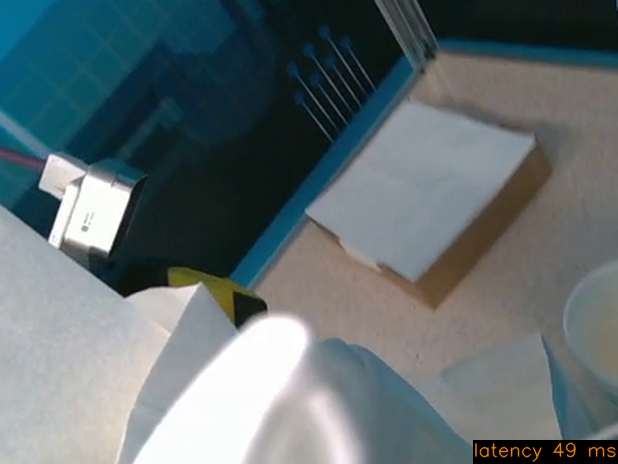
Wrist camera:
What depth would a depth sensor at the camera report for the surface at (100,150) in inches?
28.5 in
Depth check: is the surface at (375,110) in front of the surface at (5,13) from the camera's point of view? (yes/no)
no
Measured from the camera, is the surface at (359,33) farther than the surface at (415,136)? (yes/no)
yes
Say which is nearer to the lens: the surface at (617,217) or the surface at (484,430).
the surface at (484,430)
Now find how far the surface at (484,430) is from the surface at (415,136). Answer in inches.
19.0 in
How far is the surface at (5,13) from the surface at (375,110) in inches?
21.1 in
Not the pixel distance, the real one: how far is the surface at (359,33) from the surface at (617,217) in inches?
18.7 in
